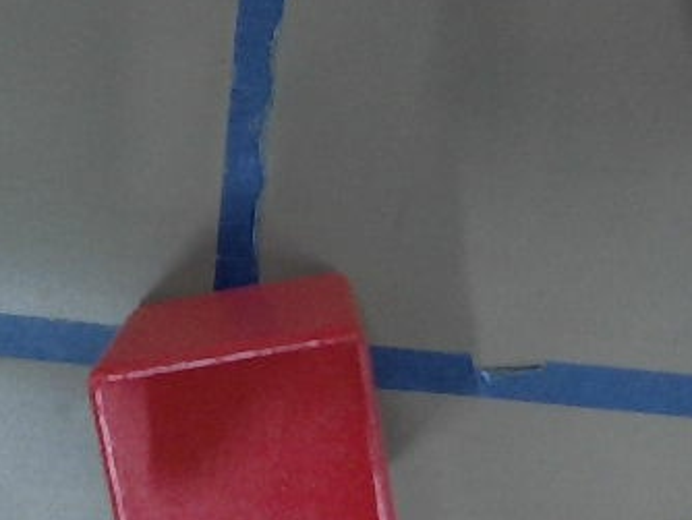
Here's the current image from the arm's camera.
Depth to the spot at (183, 369), please. Reply in plain English.
Maybe 6.6 in.
Distance from camera to the spot at (210, 201): does it exceed 7 in?
yes
What is the distance between the spot at (643, 496) and the spot at (210, 201), measured point to point? Reply in plain English.
~4.7 in
Tell me how far it is between the spot at (562, 11) and the spot at (440, 473). Reply in plain English.
approx 4.2 in
